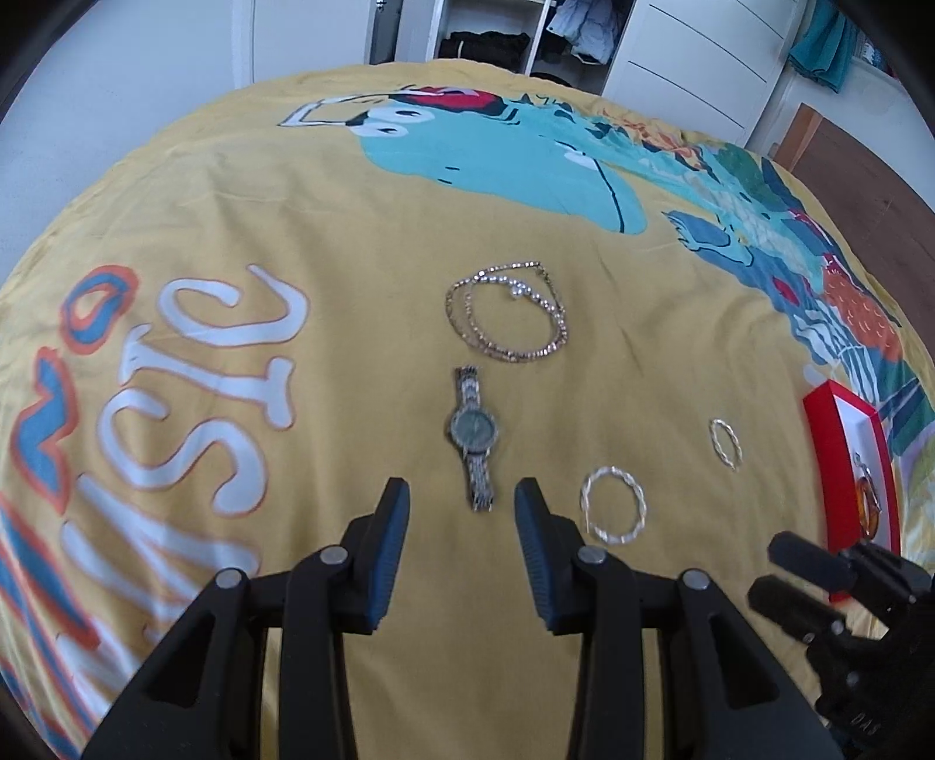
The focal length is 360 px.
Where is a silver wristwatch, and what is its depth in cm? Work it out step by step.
Location: (472, 428)
Edge pixels: (456, 445), (497, 432)
Size in pixels = √((497 − 456)² + (445 − 432)²) = 43 px
Real size ≈ 2.1 cm
Depth = focal length × real size / size in pixels = 360 × 2.1 / 43 = 17.6 cm
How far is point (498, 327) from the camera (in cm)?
20.1
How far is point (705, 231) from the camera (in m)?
0.345
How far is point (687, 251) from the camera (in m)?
0.299
